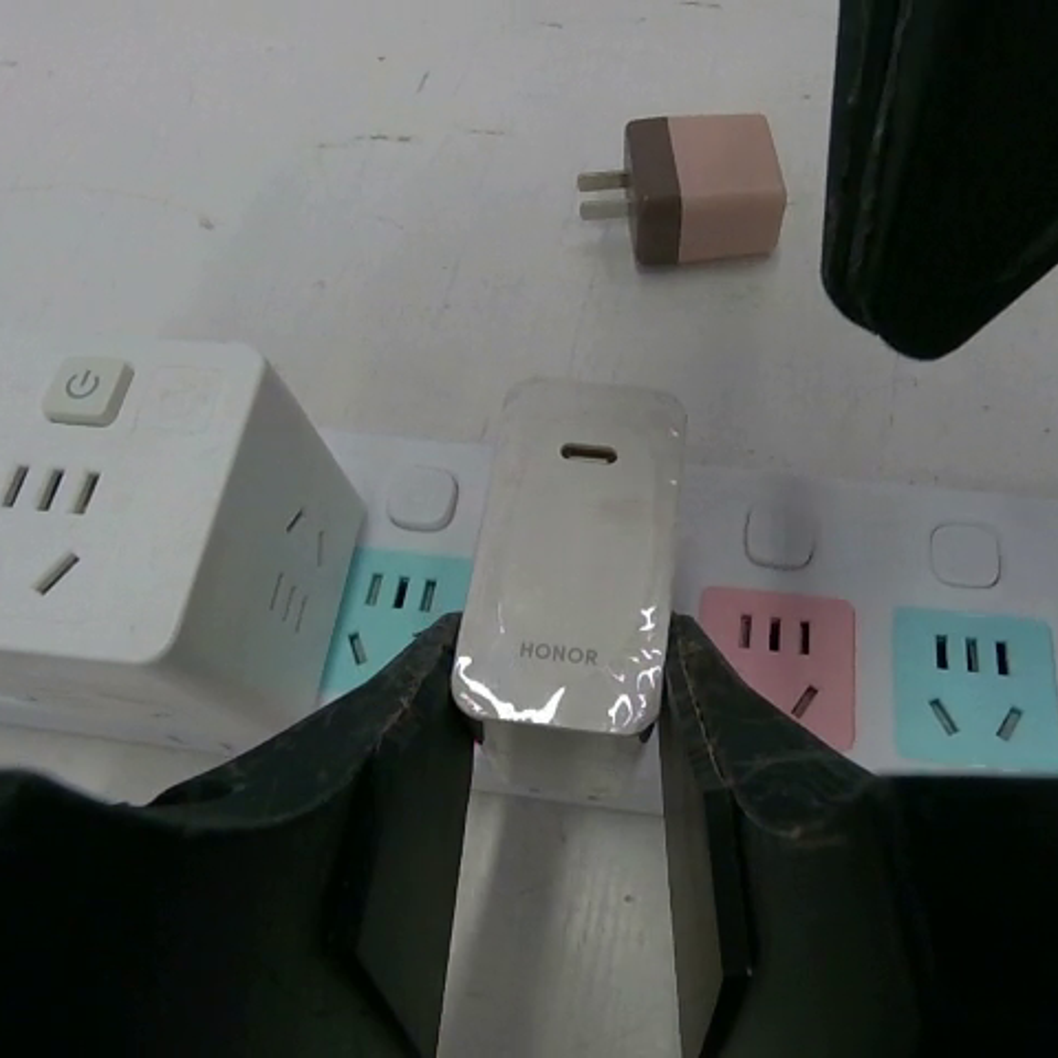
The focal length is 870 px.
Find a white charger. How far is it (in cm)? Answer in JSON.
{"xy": [563, 638], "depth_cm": 11.8}
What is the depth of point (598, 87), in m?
0.313
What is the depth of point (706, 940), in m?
0.076
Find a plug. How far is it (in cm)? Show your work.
Position in the image: (699, 186)
Edges: (679, 118), (685, 264)
Size in the image = √((685 − 679)² + (264 − 118)²) = 146 px
True size ≈ 4.4 cm
Depth = focal length × true size / size in the image = 870 × 4.4 / 146 = 26.2 cm
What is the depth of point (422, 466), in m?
0.210
